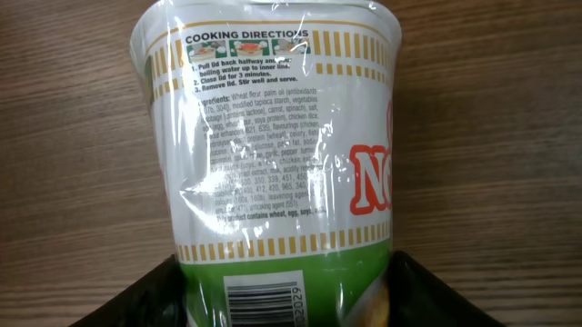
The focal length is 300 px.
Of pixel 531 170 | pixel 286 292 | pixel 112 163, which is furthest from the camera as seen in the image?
pixel 112 163

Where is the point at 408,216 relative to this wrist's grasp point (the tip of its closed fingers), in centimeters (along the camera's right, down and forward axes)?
(6.5, -0.5, 6.5)

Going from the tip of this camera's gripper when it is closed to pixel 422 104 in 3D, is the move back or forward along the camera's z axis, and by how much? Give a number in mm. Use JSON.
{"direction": "forward", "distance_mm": 60}

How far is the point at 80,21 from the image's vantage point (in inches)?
7.01

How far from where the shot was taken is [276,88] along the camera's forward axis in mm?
70

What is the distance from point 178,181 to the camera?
0.241 feet

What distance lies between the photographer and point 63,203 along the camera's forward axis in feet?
0.61

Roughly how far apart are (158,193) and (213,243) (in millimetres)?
124

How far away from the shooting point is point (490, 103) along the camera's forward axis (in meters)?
0.15

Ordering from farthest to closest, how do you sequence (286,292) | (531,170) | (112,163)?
(112,163)
(531,170)
(286,292)

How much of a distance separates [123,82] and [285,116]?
151mm

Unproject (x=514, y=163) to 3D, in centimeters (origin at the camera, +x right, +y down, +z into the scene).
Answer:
(11.6, -0.1, 15.2)

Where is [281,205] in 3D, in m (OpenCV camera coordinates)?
(-0.002, 0.010, 0.069)

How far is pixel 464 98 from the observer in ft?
0.50

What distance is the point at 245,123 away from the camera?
0.230ft

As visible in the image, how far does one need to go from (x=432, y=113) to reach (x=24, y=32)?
0.25 metres

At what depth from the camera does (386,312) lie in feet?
0.27

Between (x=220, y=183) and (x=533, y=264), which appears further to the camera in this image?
(x=533, y=264)

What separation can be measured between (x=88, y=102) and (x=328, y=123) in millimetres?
175

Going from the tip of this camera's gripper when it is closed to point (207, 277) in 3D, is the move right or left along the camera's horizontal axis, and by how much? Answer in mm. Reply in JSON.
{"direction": "left", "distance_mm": 19}

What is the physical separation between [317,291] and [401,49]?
0.14 meters

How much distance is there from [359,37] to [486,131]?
0.12m

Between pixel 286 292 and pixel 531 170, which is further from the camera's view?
pixel 531 170

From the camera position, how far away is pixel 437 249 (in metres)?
0.16

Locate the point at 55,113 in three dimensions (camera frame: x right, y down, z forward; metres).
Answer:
(-0.149, -0.032, 0.184)

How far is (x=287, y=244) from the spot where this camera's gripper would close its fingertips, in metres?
0.03

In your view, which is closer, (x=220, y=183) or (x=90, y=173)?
(x=220, y=183)
